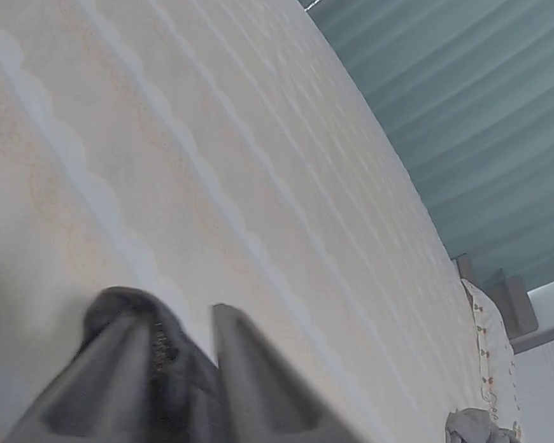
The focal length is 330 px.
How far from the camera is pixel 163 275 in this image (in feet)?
0.474

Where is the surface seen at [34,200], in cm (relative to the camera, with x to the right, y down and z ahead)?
(-8.8, -0.4, 10.0)

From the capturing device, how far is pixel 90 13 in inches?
5.83

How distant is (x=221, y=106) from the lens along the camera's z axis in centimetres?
23.8

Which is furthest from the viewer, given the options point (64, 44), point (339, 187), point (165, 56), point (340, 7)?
point (340, 7)

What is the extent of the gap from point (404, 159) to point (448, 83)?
13.90 inches

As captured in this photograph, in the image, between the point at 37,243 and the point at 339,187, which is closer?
the point at 37,243

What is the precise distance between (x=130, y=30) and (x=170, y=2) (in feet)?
0.288

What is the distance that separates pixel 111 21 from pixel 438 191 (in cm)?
150.1

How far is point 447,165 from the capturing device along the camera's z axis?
135.7 cm

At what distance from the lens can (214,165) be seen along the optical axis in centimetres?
20.5

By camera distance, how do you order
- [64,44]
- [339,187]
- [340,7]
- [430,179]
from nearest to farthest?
[64,44]
[339,187]
[340,7]
[430,179]

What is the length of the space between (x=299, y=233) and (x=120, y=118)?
6.57 inches

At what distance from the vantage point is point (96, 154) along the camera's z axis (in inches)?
5.12

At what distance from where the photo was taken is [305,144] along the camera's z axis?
1.190ft

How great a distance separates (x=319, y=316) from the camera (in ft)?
0.834

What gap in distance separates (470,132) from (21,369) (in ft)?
4.951

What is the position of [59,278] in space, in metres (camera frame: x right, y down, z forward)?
(-0.075, 0.024, 0.102)

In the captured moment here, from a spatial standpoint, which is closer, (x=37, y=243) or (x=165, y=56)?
(x=37, y=243)

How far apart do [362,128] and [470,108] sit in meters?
0.805

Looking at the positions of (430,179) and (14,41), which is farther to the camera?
(430,179)

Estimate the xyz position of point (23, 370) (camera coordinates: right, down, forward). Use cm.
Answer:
(-7.5, 5.3, 8.3)

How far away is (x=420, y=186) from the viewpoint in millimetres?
1436
